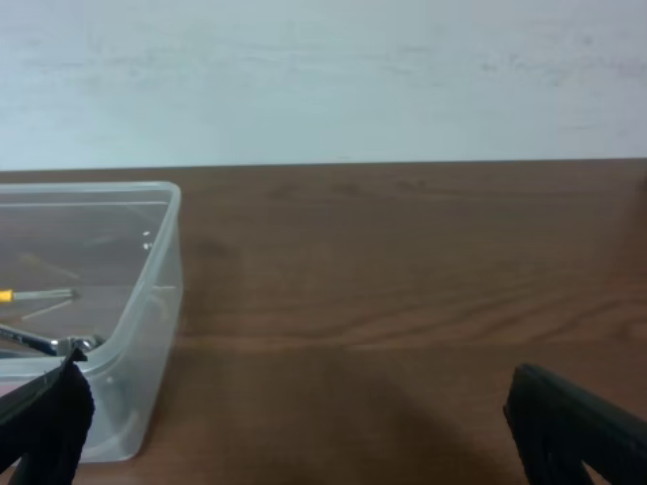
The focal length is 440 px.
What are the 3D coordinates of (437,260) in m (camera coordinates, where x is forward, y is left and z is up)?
(0.434, -0.110, -0.018)

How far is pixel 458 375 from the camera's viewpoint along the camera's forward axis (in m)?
0.32

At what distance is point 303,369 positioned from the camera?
31.4cm

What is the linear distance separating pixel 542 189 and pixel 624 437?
567 millimetres

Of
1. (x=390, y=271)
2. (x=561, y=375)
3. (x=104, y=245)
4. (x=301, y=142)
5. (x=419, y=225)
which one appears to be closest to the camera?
(x=561, y=375)

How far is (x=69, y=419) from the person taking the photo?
8.6 centimetres

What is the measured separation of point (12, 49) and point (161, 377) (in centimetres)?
45.0

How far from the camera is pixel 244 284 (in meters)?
0.39

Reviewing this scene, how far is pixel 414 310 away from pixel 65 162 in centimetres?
49.9

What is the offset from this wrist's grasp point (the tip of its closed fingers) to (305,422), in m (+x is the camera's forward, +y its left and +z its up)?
(0.184, 0.006, -0.080)

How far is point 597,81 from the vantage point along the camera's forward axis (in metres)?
0.59

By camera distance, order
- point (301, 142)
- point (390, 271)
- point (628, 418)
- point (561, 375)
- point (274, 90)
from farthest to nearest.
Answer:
point (301, 142)
point (274, 90)
point (390, 271)
point (561, 375)
point (628, 418)

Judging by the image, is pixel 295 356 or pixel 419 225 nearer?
pixel 295 356

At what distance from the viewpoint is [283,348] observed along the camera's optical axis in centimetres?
33.1

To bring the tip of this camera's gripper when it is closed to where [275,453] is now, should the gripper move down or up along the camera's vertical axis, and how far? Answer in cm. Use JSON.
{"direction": "down", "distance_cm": 9.2}

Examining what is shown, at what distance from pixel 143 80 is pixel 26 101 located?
0.502ft

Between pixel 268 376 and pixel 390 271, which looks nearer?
pixel 268 376

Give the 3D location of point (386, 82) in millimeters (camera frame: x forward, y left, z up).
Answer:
(561, -79, 203)

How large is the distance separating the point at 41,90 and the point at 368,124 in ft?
1.37

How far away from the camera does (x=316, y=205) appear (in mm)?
520

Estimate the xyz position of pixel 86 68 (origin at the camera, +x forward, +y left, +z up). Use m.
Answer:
(0.505, 0.285, 0.210)

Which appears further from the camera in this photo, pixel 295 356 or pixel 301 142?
pixel 301 142

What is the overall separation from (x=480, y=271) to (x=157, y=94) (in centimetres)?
43.0

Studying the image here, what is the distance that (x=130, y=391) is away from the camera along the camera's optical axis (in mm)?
226

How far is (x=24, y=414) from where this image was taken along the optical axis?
0.07m

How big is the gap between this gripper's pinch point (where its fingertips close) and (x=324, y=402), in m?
0.21

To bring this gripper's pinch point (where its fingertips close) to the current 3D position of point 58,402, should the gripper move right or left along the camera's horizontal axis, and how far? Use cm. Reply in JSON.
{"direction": "left", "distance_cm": 4.6}
